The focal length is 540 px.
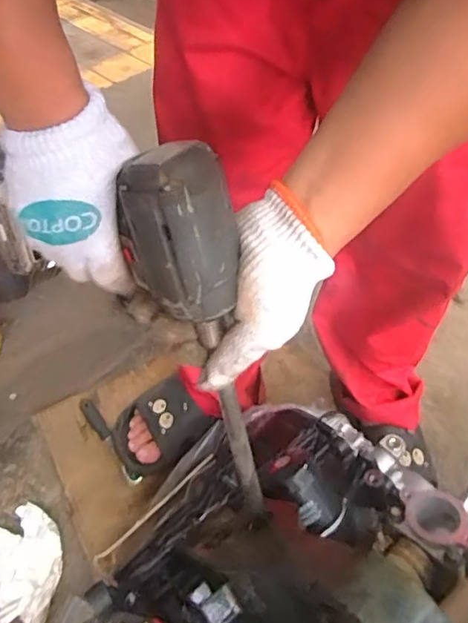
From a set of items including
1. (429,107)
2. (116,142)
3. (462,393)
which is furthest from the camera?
(462,393)

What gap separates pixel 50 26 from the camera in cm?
32.1

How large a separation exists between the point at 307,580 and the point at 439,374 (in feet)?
2.466

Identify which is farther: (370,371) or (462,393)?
(462,393)

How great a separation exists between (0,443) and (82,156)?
651 millimetres

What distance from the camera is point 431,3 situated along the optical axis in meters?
0.299

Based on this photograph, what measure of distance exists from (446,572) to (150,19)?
2067mm

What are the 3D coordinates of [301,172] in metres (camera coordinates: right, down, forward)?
(0.046, -0.095, 0.361)

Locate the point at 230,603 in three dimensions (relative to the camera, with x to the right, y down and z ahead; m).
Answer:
(-0.005, 0.227, 0.475)

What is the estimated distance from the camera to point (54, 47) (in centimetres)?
32.4

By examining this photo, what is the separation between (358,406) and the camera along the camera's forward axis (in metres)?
0.874

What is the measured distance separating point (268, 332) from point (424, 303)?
0.390 meters

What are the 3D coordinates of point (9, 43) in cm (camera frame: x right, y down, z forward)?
(-14.3, -17.1, 31.2)

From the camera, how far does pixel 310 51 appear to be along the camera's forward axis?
49.3 cm

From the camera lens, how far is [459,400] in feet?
3.341

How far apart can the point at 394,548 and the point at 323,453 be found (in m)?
0.137

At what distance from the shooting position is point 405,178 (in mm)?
340

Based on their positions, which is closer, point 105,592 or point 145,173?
point 145,173

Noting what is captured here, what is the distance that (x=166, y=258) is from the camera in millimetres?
334

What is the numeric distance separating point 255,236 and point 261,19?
248 millimetres

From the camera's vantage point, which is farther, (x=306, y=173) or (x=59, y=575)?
(x=59, y=575)

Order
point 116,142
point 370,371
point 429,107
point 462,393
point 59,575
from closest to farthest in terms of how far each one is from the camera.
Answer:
point 429,107 → point 116,142 → point 59,575 → point 370,371 → point 462,393

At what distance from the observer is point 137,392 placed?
0.917m
